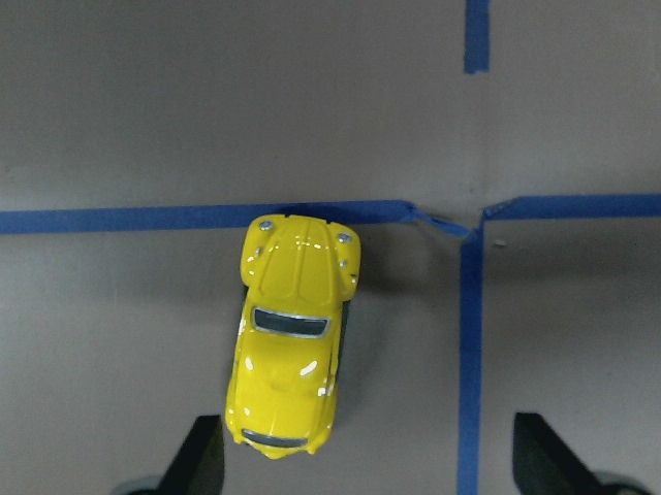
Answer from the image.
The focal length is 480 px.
Question: Measured only along the gripper's pointing direction, how far away from the fingertips is the small toy beetle car located at (292, 344)?
Answer: around 1.0 inches

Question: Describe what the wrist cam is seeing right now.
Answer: A yellow toy car sits on a plain grey surface marked with strips of blue tape. The tape forms a horizontal line across the view and a vertical line that meets it right of centre. Dark gripper fingers show at the bottom left and bottom right.

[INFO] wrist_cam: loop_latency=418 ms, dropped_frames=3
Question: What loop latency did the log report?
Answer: The log reported a loop latency of 418 ms.

Question: What's the sideways correction so the jaws line up with the small toy beetle car located at (292, 344)?
Answer: 1.1 inches to the left

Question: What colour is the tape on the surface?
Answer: Blue.

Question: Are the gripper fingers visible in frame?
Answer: Yes, at the bottom edge.

